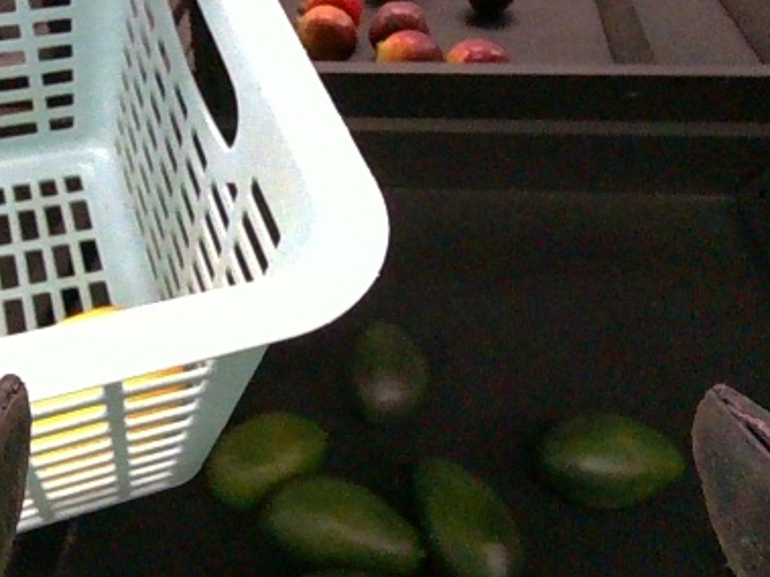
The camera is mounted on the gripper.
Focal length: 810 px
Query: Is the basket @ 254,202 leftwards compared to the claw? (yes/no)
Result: yes
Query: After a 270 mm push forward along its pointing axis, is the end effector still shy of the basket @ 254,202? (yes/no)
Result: no
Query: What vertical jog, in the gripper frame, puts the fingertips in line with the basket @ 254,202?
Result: 50 mm down
